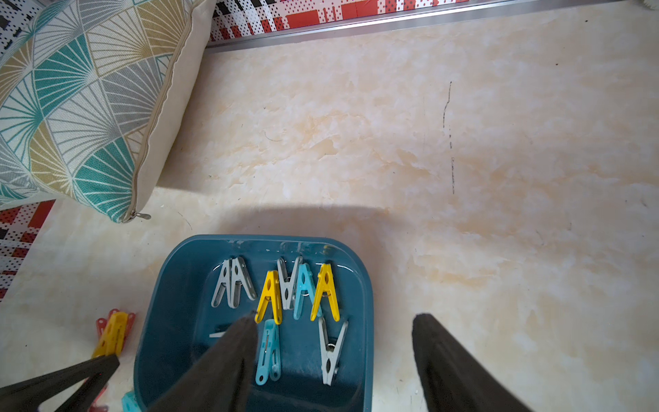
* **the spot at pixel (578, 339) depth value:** 7.7 in.
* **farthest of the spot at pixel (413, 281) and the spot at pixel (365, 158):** The spot at pixel (365, 158).
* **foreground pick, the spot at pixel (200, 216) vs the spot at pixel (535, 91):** The spot at pixel (535, 91).
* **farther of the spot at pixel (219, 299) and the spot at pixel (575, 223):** The spot at pixel (219, 299).
